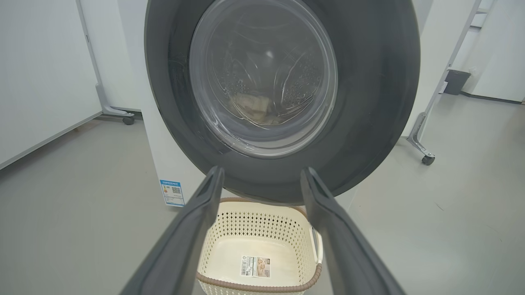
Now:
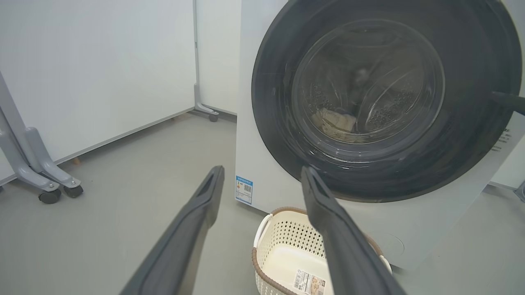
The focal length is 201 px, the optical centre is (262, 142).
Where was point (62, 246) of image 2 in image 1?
out of view
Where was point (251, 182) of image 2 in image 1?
[178, 183]
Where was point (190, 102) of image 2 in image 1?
[95, 106]
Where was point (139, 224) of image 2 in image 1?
[49, 266]
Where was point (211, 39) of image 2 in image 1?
[105, 28]
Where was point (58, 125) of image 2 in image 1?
out of view
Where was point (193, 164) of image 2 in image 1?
[110, 179]
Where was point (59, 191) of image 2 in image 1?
out of view
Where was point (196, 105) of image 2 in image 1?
[104, 109]
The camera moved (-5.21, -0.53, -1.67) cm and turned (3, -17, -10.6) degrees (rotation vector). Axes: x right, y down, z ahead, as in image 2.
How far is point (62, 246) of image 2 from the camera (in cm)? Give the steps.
Same point in image 1: out of view, so can't triangulate
Depth: about 56.8 cm
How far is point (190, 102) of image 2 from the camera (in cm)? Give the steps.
Same point in image 1: (95, 106)
Lens distortion: small
Corrected for the turn = (95, 106) rotated by (-3, 17, 10.6) degrees = (185, 102)
Parallax in x = 185 - 190 = -5 px, too small to triangulate
Depth: about 146.3 cm
